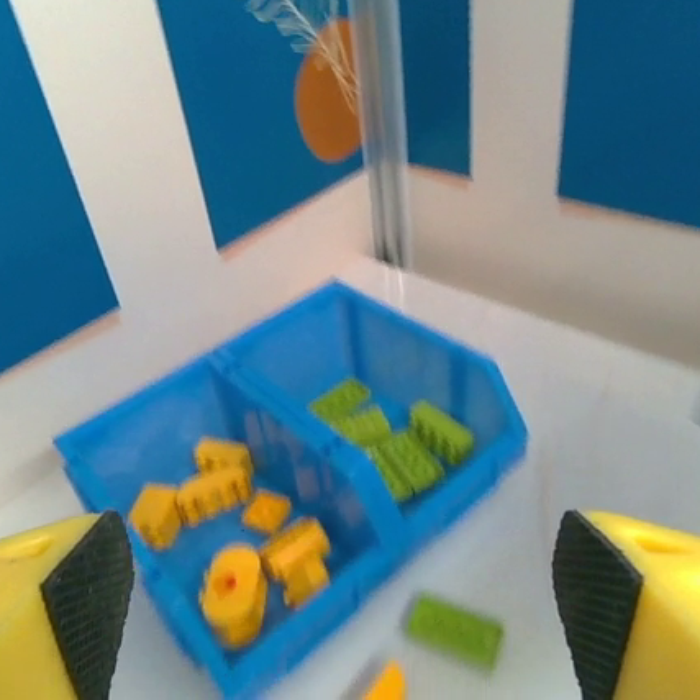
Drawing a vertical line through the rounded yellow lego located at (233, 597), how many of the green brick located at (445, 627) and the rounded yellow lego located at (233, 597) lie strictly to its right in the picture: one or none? One.
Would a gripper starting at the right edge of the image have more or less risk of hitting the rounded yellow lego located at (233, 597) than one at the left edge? Less.
